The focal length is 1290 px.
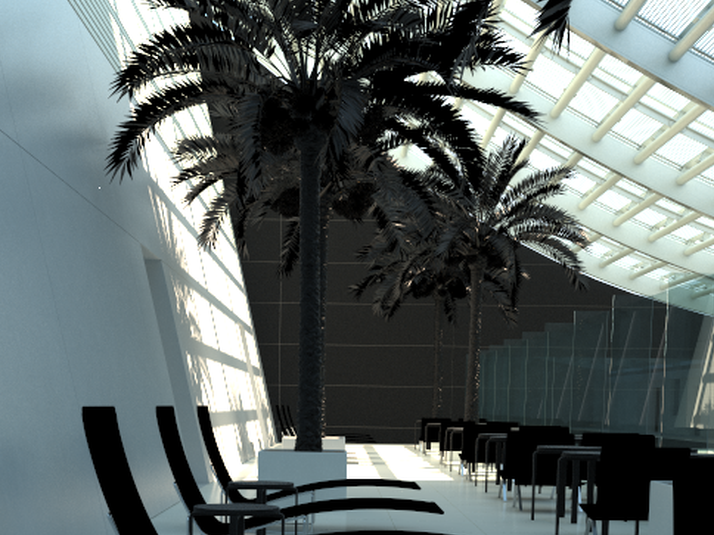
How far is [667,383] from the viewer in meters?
14.3

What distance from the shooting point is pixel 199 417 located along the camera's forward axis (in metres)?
11.5

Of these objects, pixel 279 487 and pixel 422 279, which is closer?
pixel 279 487

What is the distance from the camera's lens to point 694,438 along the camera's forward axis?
14275mm

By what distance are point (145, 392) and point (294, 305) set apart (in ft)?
83.1

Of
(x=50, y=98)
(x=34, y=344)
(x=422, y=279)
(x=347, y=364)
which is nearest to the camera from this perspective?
(x=34, y=344)

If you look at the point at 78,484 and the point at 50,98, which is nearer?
the point at 78,484

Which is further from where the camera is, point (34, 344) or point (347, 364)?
point (347, 364)

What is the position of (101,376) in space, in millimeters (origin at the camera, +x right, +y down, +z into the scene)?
(-2352, 981, 11823)

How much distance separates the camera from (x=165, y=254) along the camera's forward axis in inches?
774

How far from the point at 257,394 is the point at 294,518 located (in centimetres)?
2566

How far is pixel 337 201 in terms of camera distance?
20444 mm

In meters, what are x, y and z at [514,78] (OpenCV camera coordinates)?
(3.04, -3.55, 26.77)

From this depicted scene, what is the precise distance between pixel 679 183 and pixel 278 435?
53.7 ft

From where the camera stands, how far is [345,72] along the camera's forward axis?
52.6 feet

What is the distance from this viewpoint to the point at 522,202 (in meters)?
27.8

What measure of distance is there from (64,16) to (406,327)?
25625 mm

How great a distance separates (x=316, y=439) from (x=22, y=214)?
5599mm

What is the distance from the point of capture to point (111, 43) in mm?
18814

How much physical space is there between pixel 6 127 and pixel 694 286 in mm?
7678

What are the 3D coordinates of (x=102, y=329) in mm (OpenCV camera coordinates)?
(-2457, 585, 12514)

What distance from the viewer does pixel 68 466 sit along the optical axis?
955 cm

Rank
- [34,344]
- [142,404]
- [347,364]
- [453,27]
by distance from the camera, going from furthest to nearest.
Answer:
[347,364]
[142,404]
[453,27]
[34,344]
